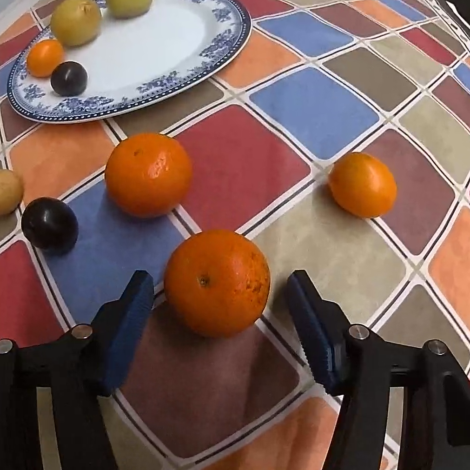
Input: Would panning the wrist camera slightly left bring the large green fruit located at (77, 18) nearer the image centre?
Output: Yes
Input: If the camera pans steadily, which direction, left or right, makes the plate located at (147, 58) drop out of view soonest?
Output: Right
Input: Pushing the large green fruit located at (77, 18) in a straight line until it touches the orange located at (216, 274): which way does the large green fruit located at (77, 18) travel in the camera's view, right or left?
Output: Right
